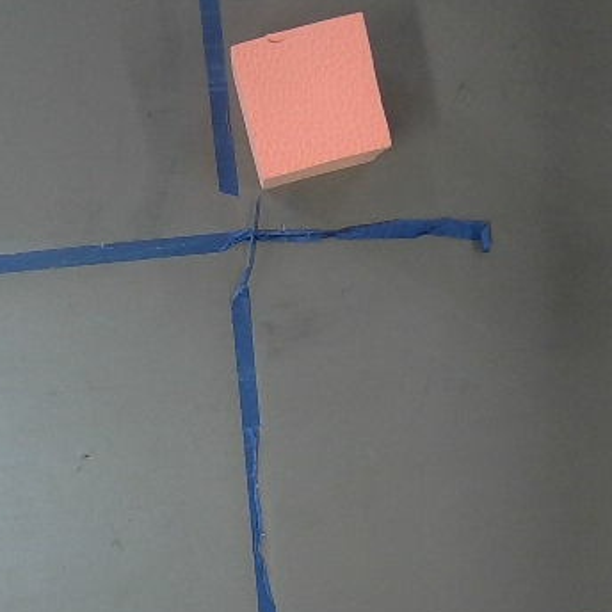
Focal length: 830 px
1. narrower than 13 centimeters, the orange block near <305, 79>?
Yes.
